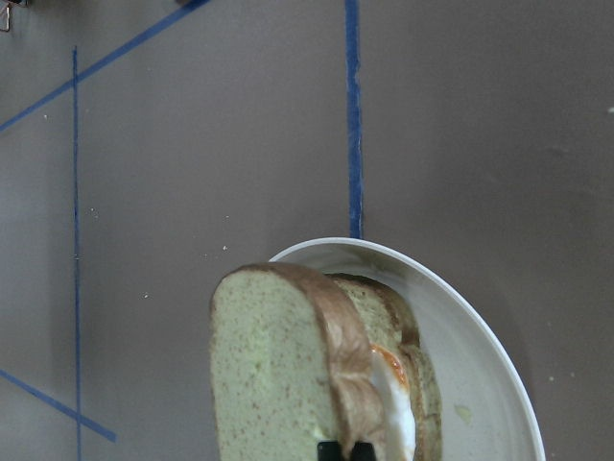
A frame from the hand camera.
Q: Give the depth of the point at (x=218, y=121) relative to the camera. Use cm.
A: 34.9
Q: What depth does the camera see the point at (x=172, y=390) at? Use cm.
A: 39.3
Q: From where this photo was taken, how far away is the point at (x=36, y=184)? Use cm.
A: 61.4
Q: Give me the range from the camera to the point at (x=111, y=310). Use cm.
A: 46.8
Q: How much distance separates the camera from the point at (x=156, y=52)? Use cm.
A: 40.9
